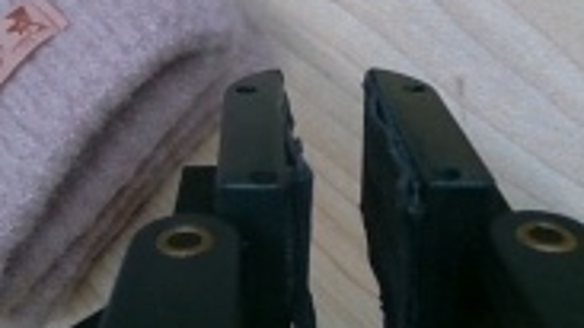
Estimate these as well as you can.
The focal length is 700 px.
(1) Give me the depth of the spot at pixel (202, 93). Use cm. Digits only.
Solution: 13.8
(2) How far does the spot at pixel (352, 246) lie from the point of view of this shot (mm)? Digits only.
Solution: 149
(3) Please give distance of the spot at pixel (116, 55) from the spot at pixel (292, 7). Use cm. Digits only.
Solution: 5.4
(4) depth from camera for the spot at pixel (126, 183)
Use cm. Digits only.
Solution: 13.6
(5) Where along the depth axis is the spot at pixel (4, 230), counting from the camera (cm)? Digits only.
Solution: 11.4
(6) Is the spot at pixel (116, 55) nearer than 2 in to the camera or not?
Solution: no
